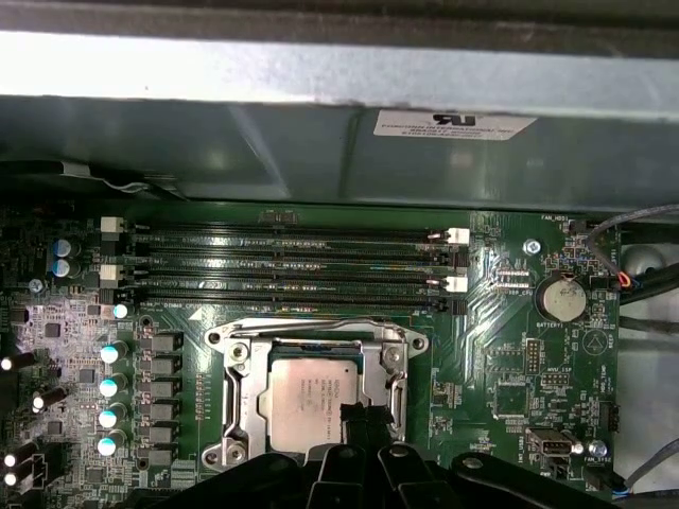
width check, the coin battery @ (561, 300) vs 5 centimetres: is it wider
no
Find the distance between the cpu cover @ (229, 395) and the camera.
It's roughly 18.8 centimetres from the lens.
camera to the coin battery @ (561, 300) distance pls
The camera is 19.1 centimetres from the coin battery @ (561, 300).
